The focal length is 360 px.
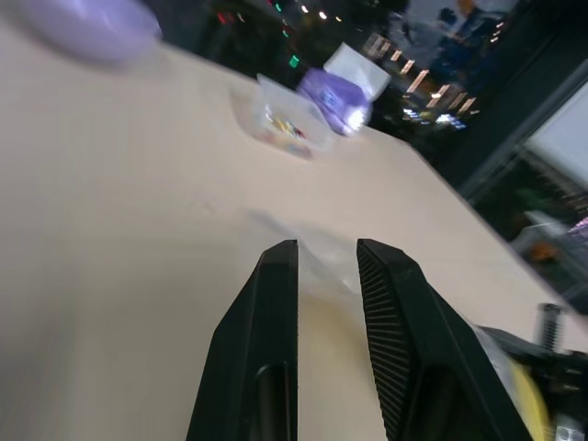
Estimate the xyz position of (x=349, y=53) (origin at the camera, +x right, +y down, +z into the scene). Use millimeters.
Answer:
(106, -317, 678)

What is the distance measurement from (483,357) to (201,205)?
0.233 metres

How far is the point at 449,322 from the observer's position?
2.58 inches

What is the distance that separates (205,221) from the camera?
25.8cm

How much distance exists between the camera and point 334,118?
23.97 inches

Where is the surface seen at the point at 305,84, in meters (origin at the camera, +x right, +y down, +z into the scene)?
(0.022, -0.241, 0.634)

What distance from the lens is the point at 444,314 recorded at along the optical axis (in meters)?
0.067

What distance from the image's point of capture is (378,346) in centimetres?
7.5

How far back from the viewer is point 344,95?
2.033 ft

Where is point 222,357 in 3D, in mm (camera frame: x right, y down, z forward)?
(-12, 23, 62)

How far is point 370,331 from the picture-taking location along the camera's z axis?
0.267 ft

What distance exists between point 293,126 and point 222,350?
1.390 feet

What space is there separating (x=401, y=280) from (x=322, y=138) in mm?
422

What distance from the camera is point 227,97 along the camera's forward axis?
1.523 feet

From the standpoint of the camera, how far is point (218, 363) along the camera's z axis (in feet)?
0.200
